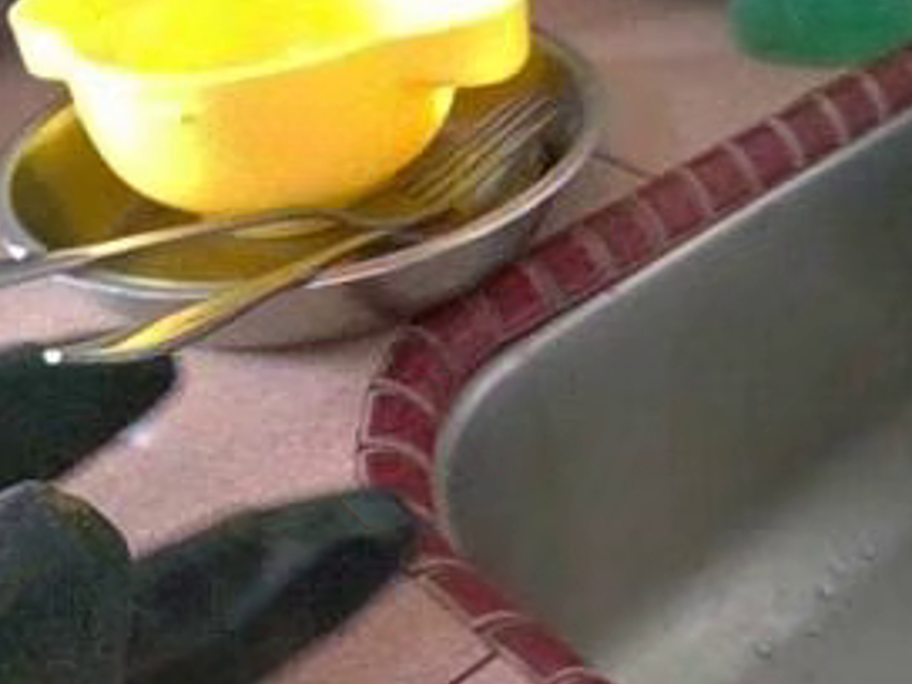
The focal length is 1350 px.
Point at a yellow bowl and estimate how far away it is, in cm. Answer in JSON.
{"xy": [273, 72], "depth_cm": 30.9}
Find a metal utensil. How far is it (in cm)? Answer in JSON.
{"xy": [454, 176], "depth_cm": 34.7}
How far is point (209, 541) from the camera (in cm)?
20.1
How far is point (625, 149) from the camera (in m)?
0.378
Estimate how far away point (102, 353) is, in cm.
25.5
